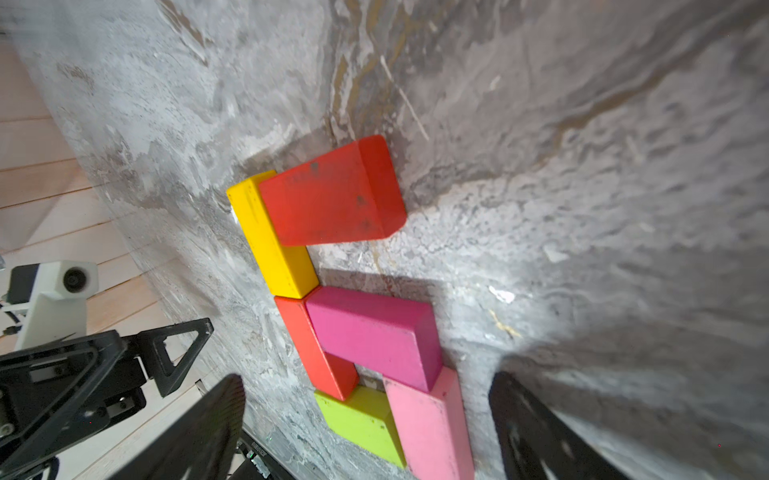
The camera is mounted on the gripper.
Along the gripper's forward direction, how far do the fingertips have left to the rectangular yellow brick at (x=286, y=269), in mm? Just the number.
49

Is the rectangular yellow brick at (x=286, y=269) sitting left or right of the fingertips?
left

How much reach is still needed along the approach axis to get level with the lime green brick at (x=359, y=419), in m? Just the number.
0.028

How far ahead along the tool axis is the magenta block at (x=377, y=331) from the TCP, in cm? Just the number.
1.7

